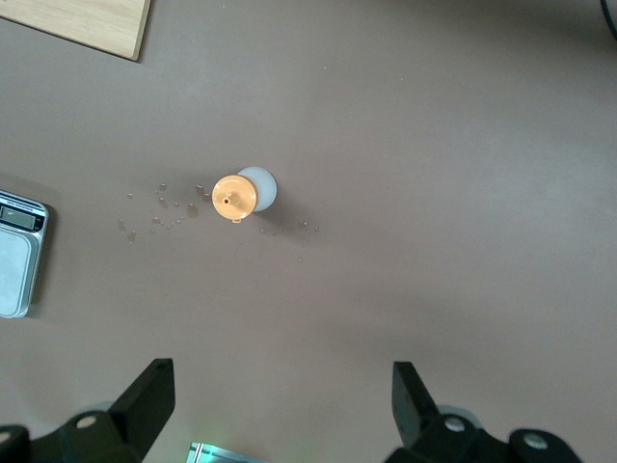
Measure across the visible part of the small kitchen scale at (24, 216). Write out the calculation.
Actual size: about 19.6 cm
Opposite edges: (24, 198), (24, 315)
Apparent size = 315 - 198 = 117 px
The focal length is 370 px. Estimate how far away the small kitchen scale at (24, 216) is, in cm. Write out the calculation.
Distance = focal length * actual size / apparent size = 370 * 19.6 / 117 = 62.0 cm
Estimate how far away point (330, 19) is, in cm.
55.5
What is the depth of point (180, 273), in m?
0.63
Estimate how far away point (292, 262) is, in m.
0.62
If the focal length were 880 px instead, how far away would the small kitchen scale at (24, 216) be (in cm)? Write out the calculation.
Distance = focal length * actual size / apparent size = 880 * 19.6 / 117 = 147.4 cm
